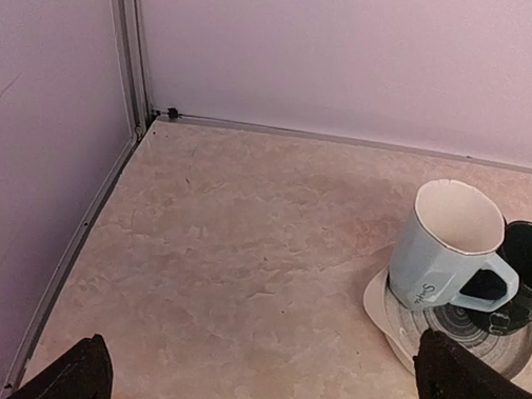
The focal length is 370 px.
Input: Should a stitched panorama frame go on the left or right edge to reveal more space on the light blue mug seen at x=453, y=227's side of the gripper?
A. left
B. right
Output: B.
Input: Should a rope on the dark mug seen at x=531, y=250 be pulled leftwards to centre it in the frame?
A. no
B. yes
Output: B.
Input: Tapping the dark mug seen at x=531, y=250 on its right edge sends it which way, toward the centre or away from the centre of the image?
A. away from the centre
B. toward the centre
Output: B.
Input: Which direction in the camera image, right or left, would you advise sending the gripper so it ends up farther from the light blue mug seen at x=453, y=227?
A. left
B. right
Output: A.
